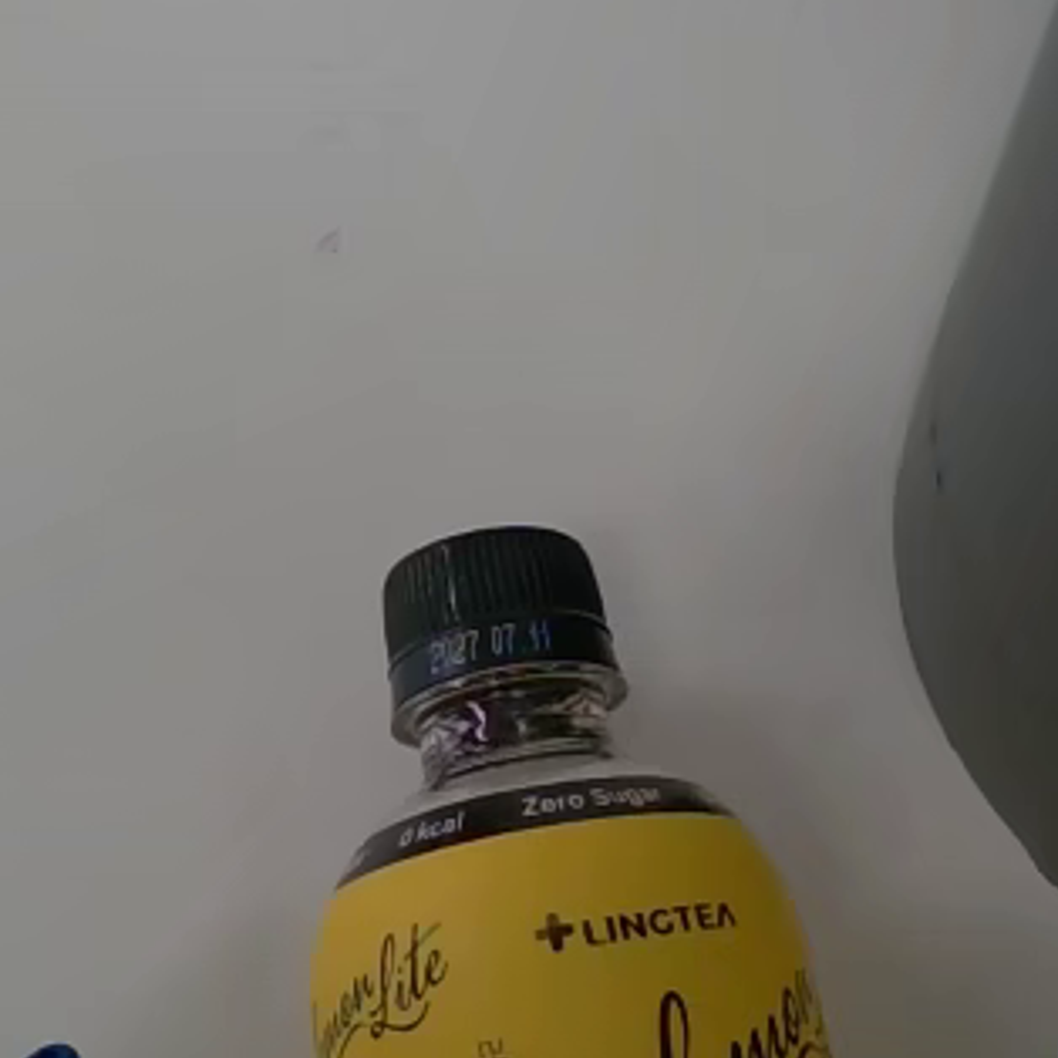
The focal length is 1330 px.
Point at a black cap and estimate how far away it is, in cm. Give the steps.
Position in the image: (486, 598)
Edges: (388, 640), (597, 588)
Span in the image = sqrt((597 - 388)^2 + (640 - 588)^2) = 215 px
Real span ≈ 2.9 cm
Distance from the camera = focal length * real span / span in the image = 1330 * 2.9 / 215 = 17.9 cm
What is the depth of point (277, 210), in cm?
24.4
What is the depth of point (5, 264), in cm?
23.8
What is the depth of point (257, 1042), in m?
0.198
